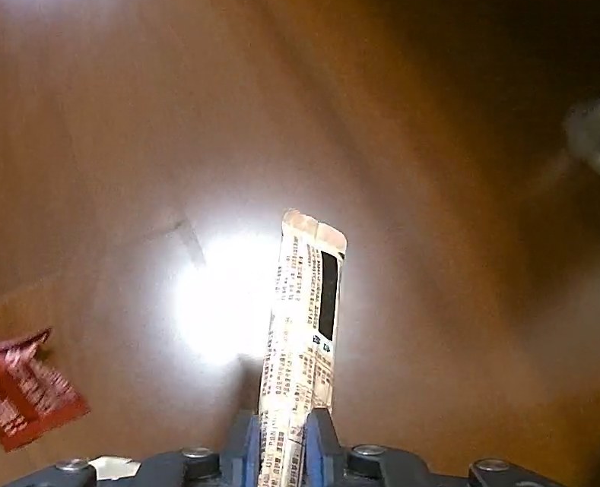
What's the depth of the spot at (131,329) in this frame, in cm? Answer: 33.6 centimetres.
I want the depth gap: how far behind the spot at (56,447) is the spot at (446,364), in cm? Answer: 6.5 centimetres.
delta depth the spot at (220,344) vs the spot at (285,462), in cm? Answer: 21.5 centimetres.
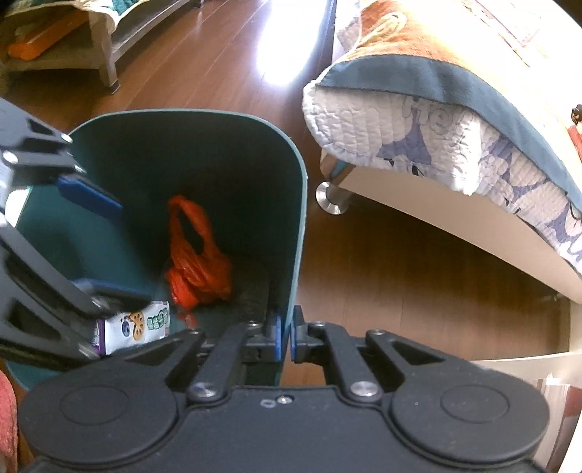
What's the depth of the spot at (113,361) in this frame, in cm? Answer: 5.9 centimetres.
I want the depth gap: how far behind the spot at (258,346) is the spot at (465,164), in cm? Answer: 10.7 centimetres.
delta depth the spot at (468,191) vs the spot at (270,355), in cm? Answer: 11.6 centimetres.
